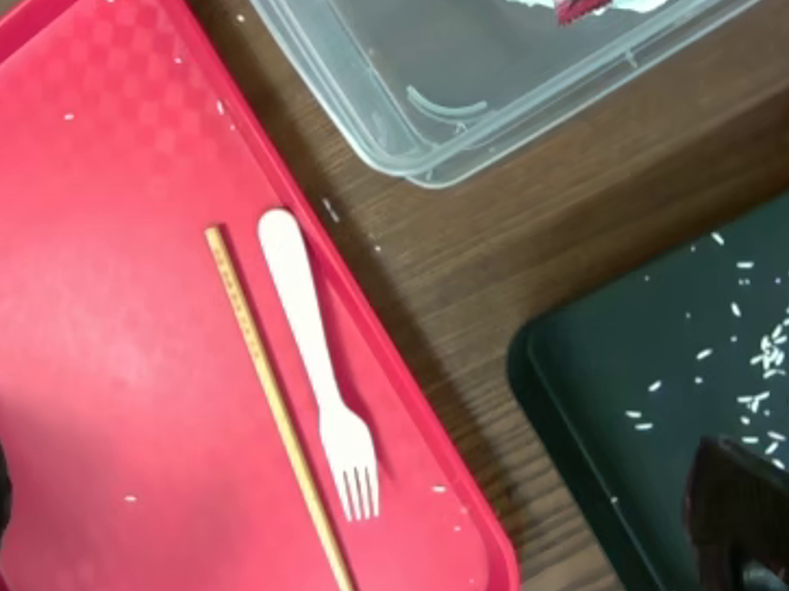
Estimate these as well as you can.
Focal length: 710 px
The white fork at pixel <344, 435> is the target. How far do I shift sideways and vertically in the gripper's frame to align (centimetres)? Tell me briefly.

You'd move 0.2 centimetres left and 18.1 centimetres down.

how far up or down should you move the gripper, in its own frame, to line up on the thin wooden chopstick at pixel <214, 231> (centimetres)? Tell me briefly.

It's 9.5 centimetres down.

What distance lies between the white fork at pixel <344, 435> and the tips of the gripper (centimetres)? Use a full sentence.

Measured at the fingertips, my distance to the white fork at pixel <344, 435> is 27.4 centimetres.

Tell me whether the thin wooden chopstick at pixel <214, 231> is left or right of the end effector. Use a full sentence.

Compared with the jaws, the thin wooden chopstick at pixel <214, 231> is off to the left.

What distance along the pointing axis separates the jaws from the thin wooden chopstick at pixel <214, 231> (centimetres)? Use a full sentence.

In the gripper's forward direction, the gap from the tips to the thin wooden chopstick at pixel <214, 231> measures 26.2 centimetres.

